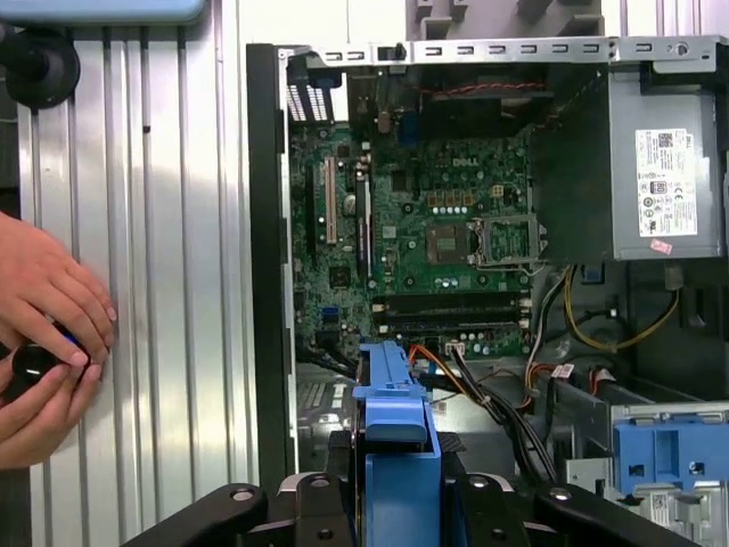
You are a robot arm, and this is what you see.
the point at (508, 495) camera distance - 0.113 m
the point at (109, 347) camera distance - 0.485 m
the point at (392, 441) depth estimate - 0.133 m
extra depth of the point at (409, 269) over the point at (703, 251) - 0.144 m
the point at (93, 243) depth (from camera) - 0.488 m
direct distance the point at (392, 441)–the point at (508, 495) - 0.035 m
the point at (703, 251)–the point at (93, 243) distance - 0.565 m
